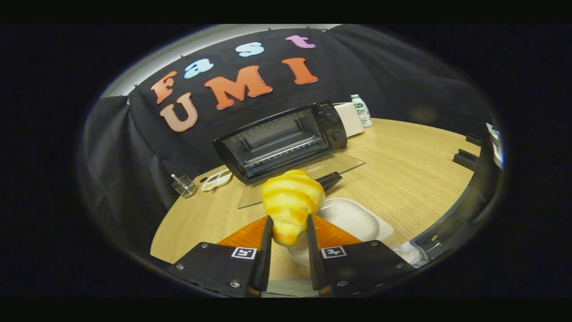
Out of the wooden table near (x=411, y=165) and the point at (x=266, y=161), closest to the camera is the wooden table near (x=411, y=165).
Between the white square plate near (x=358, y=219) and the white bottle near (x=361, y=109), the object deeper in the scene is the white bottle.
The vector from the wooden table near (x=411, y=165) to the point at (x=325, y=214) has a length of 9.0 in.
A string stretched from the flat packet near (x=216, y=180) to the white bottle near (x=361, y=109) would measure 28.6 in.
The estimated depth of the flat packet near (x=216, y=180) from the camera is 23.4 in.
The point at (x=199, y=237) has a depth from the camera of 11.0 in.
